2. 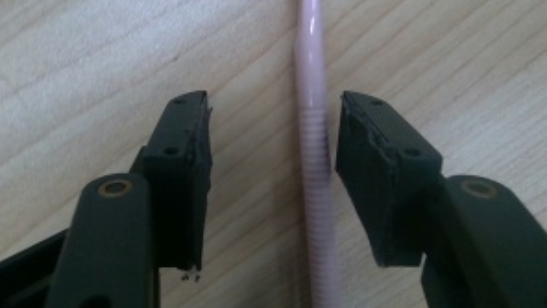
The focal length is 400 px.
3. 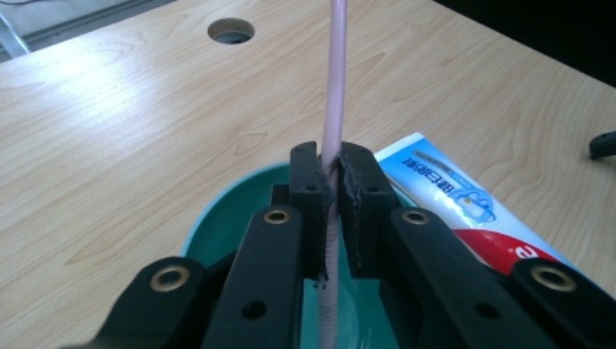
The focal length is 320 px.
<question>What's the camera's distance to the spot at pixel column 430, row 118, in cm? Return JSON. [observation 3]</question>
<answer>{"estimate_cm": 28.4}</answer>
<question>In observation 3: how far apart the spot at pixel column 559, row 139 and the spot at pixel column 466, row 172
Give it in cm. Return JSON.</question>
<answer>{"estimate_cm": 11.2}</answer>
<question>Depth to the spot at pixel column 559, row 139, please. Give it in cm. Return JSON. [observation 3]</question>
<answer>{"estimate_cm": 28.6}</answer>
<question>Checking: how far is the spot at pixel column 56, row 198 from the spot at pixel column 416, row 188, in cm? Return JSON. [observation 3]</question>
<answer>{"estimate_cm": 24.2}</answer>
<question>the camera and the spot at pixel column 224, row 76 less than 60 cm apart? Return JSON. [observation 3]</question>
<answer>{"estimate": true}</answer>
